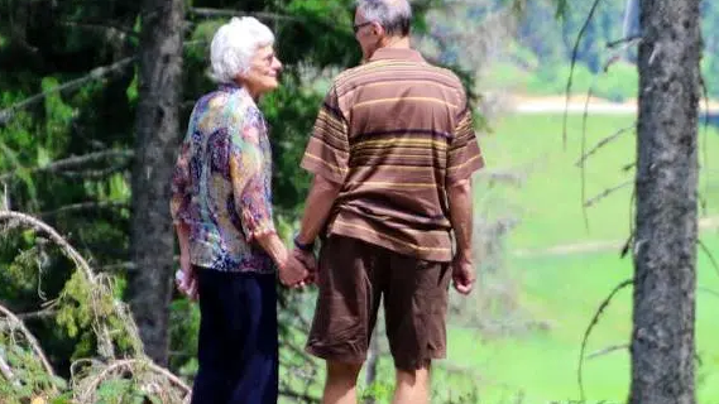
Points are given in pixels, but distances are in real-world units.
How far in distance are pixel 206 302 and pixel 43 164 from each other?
15054 millimetres

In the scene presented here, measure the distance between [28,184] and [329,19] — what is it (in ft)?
9.22

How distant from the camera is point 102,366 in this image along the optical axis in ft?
53.0

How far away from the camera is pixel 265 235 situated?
12136mm

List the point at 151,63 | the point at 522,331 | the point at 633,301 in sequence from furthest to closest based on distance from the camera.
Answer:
the point at 522,331 → the point at 151,63 → the point at 633,301

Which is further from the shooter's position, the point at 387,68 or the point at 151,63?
the point at 151,63

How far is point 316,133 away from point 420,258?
0.58 meters

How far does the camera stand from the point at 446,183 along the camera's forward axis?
39.1ft

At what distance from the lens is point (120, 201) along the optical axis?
29300 millimetres

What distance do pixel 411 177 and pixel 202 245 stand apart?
1105 millimetres

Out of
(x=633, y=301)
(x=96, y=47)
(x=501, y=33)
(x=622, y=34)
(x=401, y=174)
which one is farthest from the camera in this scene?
(x=501, y=33)

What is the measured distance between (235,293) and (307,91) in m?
17.5

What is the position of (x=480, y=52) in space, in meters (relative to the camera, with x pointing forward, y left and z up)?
(49.51, -1.81, 2.23)

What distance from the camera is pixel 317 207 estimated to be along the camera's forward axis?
1181 centimetres

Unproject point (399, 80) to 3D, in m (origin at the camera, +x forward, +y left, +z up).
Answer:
(11.71, -0.14, 0.43)

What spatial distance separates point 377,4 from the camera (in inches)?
468

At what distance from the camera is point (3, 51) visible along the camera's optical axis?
28.3 metres

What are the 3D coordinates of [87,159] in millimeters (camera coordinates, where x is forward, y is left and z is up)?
(27421, 2238, 349)

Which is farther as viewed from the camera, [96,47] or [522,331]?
[522,331]

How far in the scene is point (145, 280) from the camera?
25.0m

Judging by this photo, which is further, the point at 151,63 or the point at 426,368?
the point at 151,63

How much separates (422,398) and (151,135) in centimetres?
1250

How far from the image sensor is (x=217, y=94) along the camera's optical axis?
41.0ft
